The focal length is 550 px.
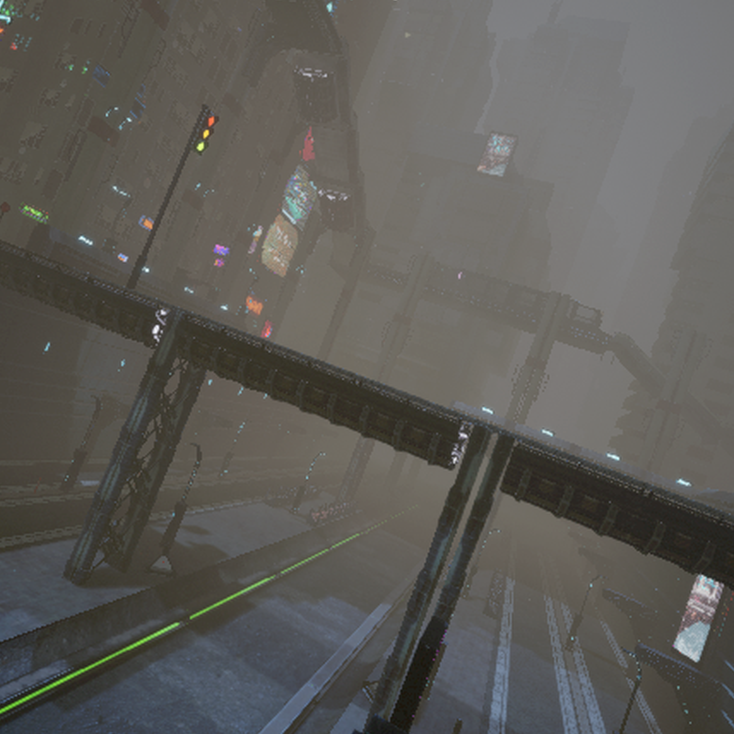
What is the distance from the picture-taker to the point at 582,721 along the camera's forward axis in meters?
28.8

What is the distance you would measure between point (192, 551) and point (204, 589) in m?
2.69

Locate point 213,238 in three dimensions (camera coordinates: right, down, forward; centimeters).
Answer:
(-1698, -1409, 5906)

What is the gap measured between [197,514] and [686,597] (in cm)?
3163

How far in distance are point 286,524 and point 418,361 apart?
1637 inches

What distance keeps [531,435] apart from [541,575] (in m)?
19.3

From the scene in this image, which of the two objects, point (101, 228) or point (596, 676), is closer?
point (596, 676)

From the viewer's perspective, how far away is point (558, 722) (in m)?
27.6

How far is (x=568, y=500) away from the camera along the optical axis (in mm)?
17471

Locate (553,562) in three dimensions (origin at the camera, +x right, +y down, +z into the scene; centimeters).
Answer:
(2389, 2510, 7220)

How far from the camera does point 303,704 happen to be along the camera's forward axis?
2132cm

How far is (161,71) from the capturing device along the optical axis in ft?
153

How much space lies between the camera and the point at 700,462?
68.7 metres

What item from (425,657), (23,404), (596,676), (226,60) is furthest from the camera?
(226,60)

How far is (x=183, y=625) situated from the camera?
24386mm

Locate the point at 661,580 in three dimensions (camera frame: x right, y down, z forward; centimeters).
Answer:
(2137, 1556, 4111)

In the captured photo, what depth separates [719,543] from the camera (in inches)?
656

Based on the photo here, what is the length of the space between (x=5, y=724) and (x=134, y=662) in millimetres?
5322

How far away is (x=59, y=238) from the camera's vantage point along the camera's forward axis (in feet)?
104

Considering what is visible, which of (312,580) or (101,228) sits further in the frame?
(101,228)

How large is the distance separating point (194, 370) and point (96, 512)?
7.24 metres

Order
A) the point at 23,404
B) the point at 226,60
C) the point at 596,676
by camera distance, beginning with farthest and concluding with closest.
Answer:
the point at 226,60
the point at 596,676
the point at 23,404

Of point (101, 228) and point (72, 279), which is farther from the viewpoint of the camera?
point (101, 228)
